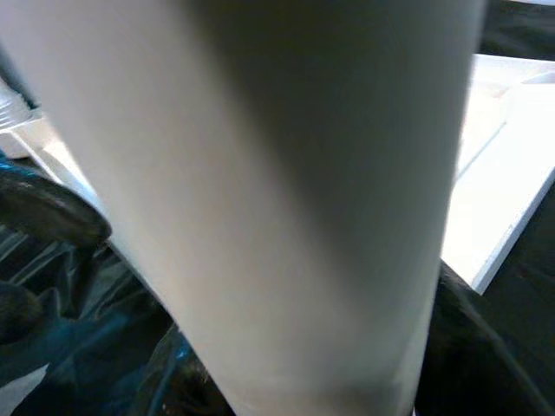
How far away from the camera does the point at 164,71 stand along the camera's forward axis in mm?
41

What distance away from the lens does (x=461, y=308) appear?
0.064m

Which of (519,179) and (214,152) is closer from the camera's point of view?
(214,152)

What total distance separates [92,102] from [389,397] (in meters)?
0.065

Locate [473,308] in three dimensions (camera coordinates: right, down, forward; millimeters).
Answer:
(36, 19, 63)

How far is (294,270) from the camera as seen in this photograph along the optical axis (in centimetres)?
5.3

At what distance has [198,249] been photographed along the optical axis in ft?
0.175

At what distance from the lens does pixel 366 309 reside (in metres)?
0.057

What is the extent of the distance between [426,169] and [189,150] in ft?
0.110

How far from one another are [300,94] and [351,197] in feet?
0.050

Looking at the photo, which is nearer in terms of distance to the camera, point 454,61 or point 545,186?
point 454,61

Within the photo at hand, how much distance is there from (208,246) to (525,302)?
15.5 centimetres

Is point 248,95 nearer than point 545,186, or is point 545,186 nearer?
point 248,95

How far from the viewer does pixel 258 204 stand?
0.157 ft

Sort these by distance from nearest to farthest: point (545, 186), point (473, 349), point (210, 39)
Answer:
point (210, 39)
point (473, 349)
point (545, 186)

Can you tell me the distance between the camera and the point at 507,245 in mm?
171

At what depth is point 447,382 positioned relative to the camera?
0.062m

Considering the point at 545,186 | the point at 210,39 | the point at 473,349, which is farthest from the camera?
the point at 545,186

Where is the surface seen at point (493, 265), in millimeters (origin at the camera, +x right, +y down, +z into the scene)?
(101, 29, 163)

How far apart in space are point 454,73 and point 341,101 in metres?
0.017

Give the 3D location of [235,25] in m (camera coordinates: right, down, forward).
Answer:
(-0.004, -0.018, 0.036)

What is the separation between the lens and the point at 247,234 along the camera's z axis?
5.1 cm
